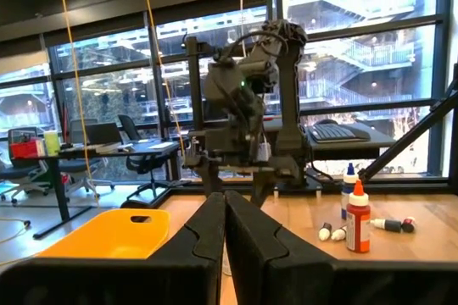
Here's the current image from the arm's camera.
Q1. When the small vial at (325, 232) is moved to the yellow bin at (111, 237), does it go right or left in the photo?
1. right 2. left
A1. 2. left

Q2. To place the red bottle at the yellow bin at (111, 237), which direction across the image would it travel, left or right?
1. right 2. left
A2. 2. left

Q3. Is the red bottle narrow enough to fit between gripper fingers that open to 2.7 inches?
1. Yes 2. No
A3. 1. Yes

